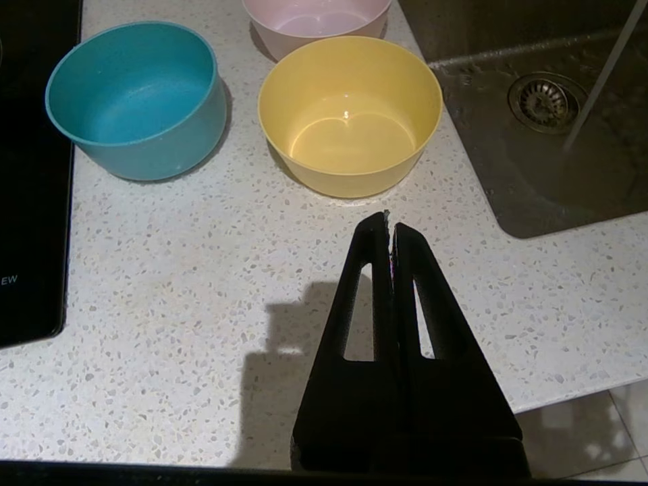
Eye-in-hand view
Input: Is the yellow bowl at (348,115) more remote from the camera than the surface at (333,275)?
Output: Yes.
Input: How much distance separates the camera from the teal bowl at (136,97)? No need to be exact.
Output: I'd say 0.34 meters.
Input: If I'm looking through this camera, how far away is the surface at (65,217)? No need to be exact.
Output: I'd estimate 0.30 meters.
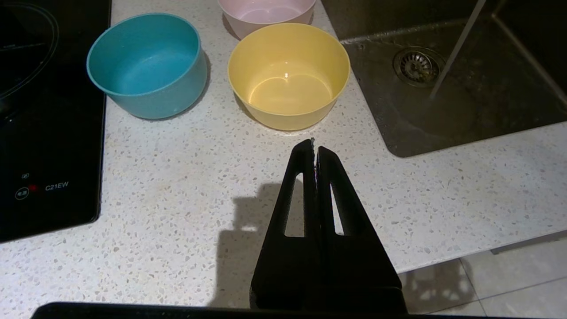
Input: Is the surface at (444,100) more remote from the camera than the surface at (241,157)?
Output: Yes.
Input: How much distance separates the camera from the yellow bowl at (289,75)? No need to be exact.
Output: I'd say 0.32 meters.
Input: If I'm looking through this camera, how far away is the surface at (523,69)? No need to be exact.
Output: I'd estimate 0.60 meters.
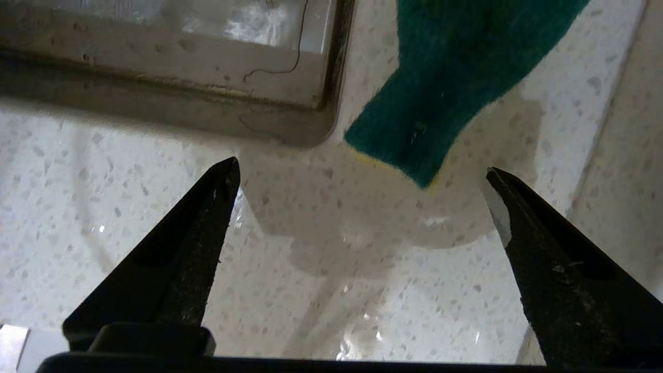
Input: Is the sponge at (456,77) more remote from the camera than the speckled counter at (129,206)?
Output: No.
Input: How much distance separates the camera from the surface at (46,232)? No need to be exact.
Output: I'd say 0.15 meters.
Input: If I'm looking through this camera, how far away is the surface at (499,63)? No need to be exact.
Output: I'd estimate 0.11 meters.
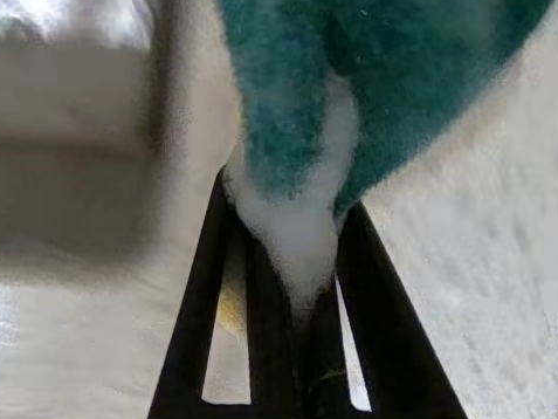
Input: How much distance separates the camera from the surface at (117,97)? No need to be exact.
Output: I'd say 0.17 meters.
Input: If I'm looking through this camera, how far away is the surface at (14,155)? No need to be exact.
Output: I'd estimate 0.18 meters.
